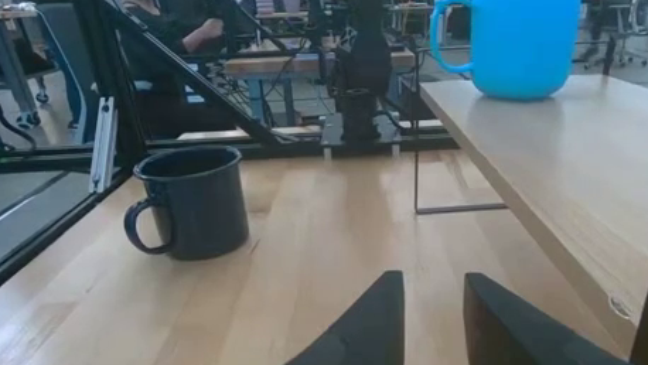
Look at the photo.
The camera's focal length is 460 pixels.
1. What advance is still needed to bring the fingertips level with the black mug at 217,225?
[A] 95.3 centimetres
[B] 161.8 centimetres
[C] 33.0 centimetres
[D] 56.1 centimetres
C
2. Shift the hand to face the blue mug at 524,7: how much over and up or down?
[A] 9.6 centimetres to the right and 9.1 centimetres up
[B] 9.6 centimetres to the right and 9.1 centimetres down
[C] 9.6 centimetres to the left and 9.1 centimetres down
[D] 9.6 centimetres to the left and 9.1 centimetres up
A
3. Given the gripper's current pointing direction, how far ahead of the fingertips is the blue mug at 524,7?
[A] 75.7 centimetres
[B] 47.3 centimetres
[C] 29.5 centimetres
C
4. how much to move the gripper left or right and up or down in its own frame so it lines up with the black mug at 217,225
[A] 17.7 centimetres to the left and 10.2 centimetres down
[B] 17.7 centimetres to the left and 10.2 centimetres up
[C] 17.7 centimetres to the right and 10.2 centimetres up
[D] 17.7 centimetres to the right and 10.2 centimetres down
A
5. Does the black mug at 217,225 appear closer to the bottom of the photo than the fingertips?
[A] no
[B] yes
A
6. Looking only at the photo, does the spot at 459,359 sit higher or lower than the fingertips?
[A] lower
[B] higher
A
